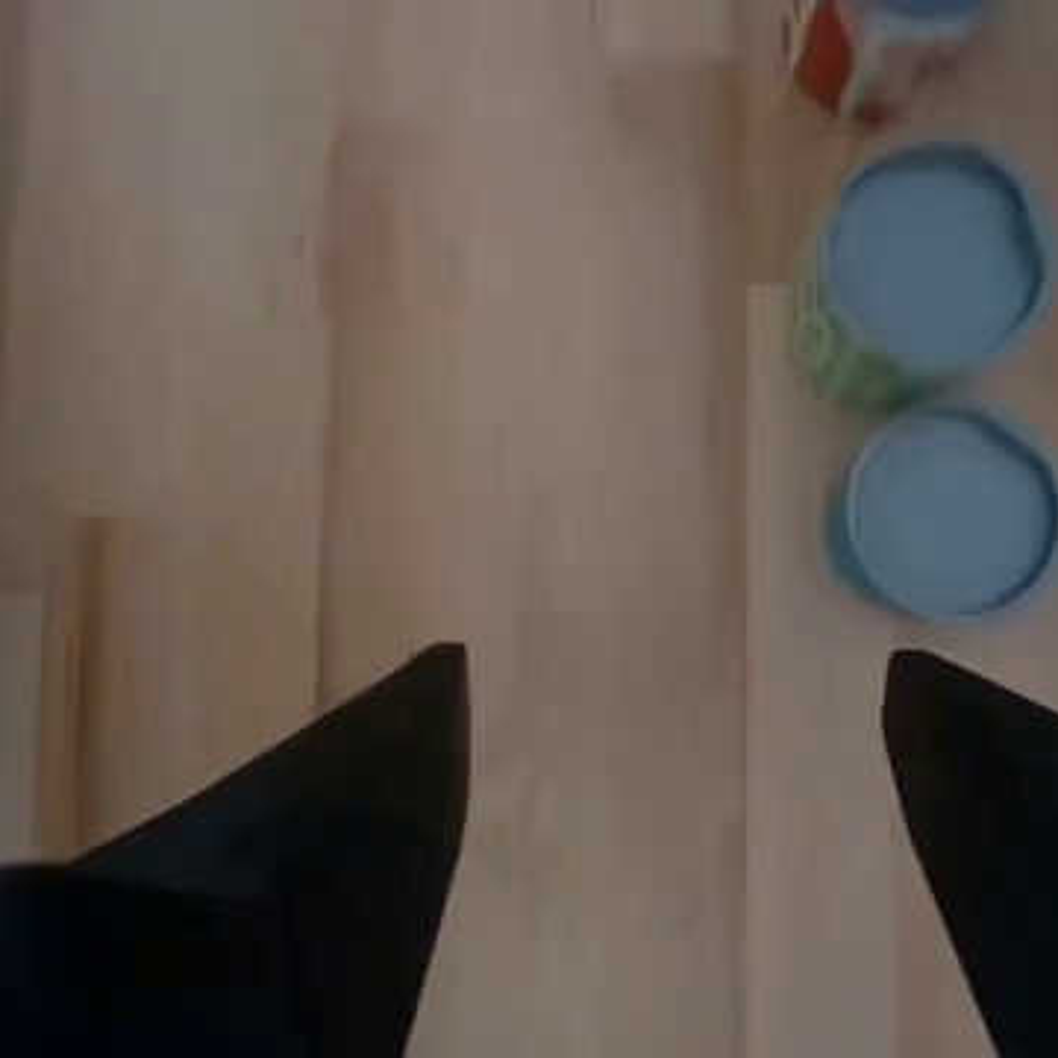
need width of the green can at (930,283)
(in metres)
about 0.075m

